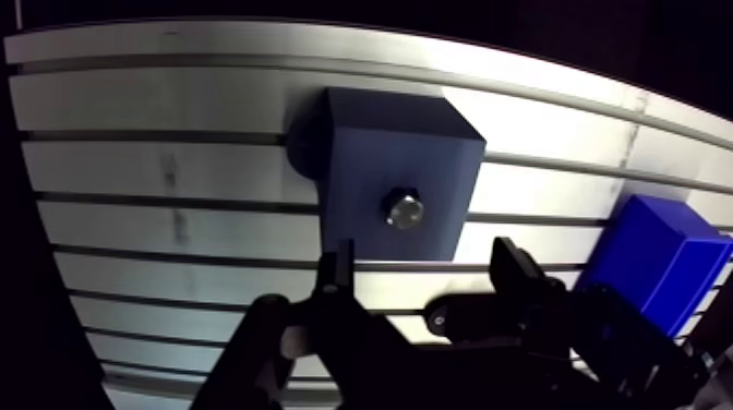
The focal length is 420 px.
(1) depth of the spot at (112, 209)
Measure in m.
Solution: 0.272 m
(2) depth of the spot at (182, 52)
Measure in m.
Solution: 0.222 m
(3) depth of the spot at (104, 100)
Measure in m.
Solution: 0.229 m
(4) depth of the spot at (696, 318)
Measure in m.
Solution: 0.448 m
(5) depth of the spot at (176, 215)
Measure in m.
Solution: 0.280 m
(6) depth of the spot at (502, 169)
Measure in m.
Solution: 0.284 m
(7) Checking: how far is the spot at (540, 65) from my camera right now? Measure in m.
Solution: 0.244 m
